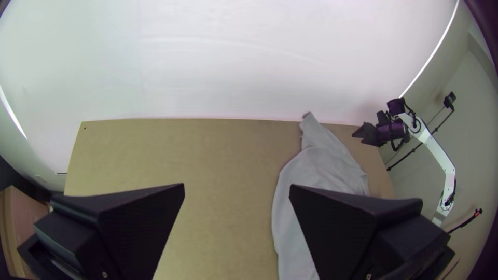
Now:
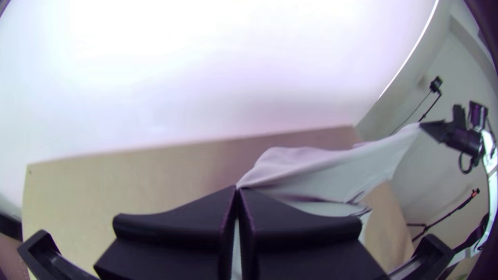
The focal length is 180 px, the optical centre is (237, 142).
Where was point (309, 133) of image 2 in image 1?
[325, 126]
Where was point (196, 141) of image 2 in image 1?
[236, 118]
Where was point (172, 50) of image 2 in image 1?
[232, 47]
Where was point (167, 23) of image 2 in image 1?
[232, 29]
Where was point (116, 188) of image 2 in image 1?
[170, 143]
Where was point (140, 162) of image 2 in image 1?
[191, 126]
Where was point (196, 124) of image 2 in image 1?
[238, 103]
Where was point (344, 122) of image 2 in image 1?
[358, 123]
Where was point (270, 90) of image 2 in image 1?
[295, 85]
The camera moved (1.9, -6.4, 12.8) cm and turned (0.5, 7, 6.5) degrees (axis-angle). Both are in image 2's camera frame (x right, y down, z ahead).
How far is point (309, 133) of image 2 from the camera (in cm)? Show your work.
Same point in image 1: (325, 126)
Lens distortion: too large to triangulate
Depth ≈ 57.5 cm
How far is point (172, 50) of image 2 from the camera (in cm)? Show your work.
Same point in image 1: (232, 47)
Lens distortion: too large to triangulate
Depth ≈ 23.4 cm
